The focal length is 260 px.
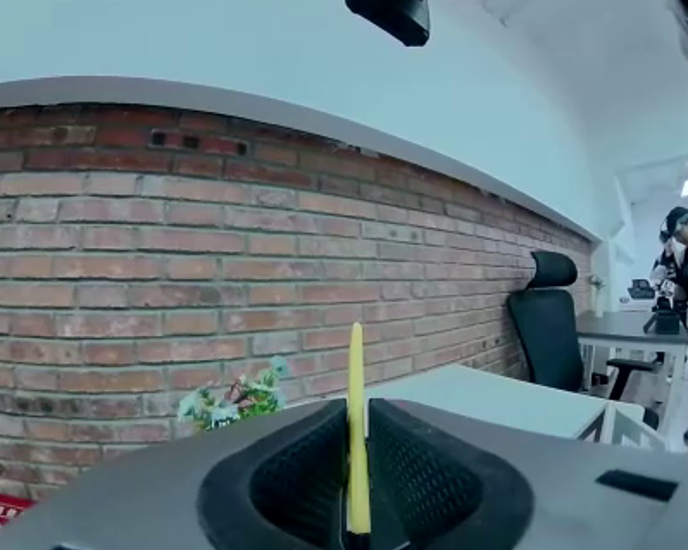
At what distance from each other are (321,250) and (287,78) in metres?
0.433

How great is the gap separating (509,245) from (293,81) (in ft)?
3.880

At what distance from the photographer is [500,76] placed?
1.028 meters

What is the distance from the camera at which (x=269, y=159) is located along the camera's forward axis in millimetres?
638

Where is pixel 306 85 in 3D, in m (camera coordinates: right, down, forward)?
(-0.093, -0.444, 0.529)

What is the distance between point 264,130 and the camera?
2.067ft

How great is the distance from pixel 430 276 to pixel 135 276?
84.9 cm

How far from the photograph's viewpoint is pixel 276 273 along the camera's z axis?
0.634 meters

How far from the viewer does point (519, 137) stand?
41.03 inches

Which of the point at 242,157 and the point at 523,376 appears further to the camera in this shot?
the point at 523,376

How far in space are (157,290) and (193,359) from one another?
0.572 ft

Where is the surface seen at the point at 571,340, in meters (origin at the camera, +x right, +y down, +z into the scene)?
(1.183, 0.346, 1.059)

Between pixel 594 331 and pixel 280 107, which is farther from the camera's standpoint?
pixel 594 331

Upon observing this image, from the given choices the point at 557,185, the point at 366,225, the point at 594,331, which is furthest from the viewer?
the point at 557,185

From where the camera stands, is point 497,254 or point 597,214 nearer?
point 497,254

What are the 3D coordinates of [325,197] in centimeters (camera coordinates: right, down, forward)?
(-5.4, -21.6, 70.5)

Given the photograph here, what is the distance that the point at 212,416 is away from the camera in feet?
0.918

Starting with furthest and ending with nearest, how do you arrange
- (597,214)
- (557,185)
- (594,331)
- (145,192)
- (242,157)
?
(597,214)
(557,185)
(594,331)
(242,157)
(145,192)

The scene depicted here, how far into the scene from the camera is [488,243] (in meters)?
1.065

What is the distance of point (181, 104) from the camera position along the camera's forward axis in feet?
1.597

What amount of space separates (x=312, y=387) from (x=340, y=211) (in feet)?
1.609

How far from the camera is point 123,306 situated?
1.565 feet

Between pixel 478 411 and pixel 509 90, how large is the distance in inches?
59.97
